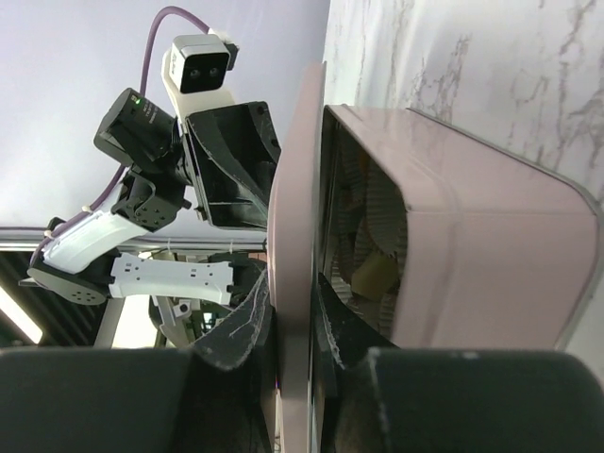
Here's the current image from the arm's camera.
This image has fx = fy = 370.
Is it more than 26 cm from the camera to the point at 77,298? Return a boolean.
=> true
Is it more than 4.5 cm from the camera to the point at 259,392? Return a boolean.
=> true
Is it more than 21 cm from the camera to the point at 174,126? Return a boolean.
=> true
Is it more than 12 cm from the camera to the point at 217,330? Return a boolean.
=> false
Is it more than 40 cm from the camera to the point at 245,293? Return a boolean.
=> true
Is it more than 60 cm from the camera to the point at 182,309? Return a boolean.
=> true
